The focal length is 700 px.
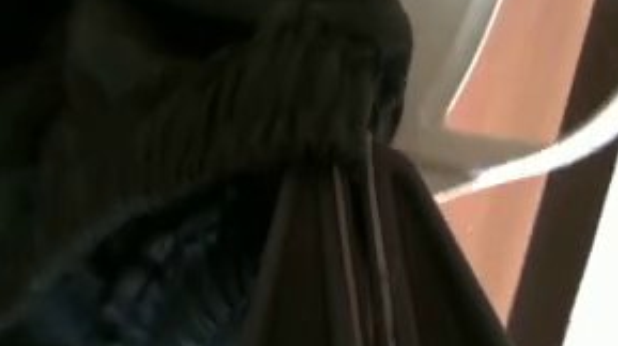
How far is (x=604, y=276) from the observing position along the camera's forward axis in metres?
0.651

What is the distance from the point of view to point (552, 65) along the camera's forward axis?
0.724m

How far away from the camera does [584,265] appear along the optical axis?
674mm

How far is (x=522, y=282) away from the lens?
2.477 ft

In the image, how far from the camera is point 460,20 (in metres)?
0.373
